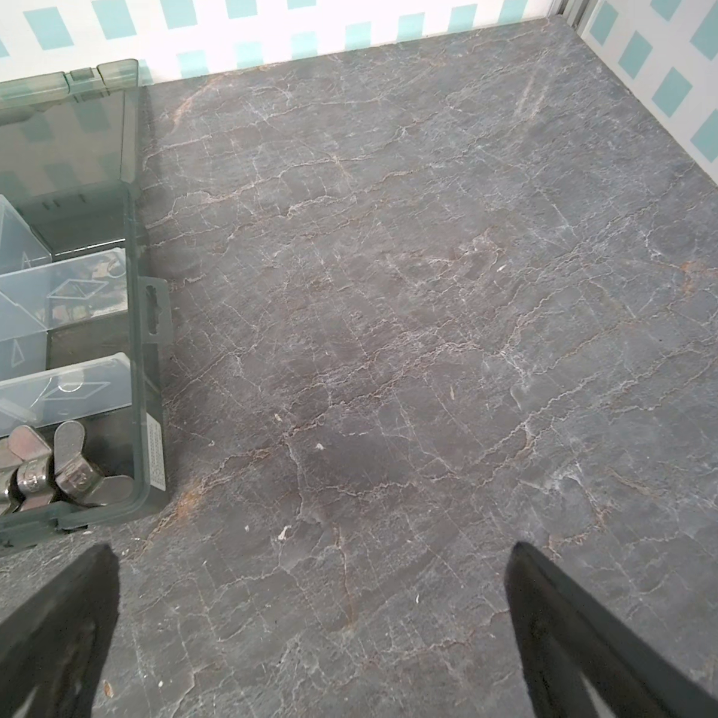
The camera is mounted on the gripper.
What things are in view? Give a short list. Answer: Open divided plastic box, small metal pieces, marbled grey surface, checked panels, dark gripper fingers
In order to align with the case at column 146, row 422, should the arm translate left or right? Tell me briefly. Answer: Confirmed: left.
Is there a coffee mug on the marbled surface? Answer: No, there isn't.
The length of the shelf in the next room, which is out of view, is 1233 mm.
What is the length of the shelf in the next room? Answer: 1233 mm
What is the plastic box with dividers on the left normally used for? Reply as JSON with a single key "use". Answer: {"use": "storing and sorting small items"}
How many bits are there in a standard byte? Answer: Eight bits
